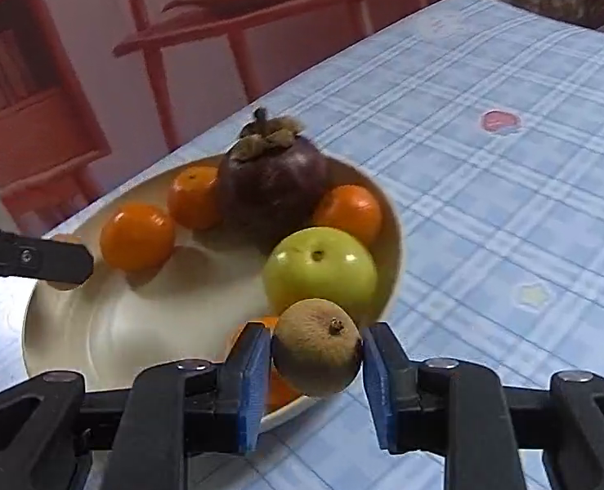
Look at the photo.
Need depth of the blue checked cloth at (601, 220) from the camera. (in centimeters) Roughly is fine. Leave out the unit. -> 28
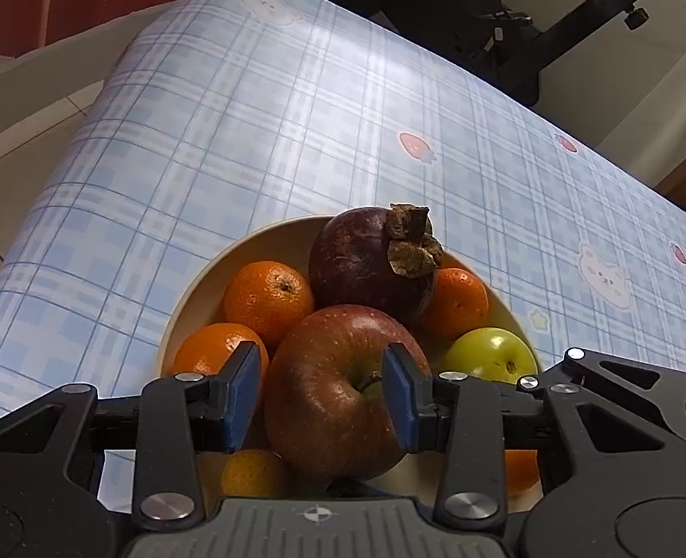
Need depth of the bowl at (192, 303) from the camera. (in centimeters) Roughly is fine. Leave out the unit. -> 19
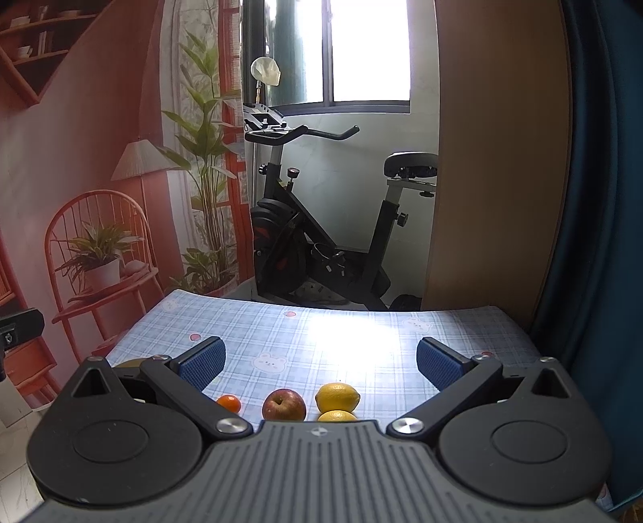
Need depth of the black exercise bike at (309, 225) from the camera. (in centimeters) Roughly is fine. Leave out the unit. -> 130
